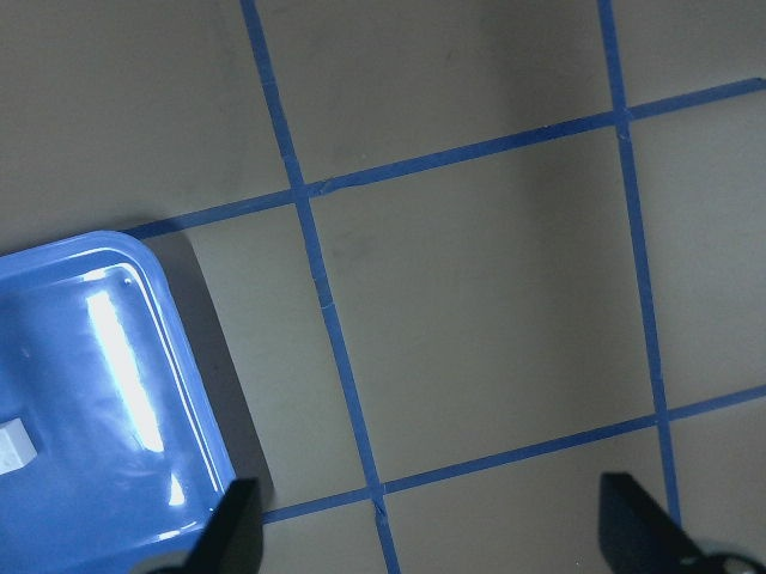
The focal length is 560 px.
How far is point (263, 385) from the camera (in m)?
0.419
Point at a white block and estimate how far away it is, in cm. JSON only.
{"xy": [17, 449], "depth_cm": 39.5}
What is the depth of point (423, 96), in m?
0.388
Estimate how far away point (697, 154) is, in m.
0.409
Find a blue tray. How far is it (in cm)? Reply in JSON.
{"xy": [128, 475], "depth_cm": 42.4}
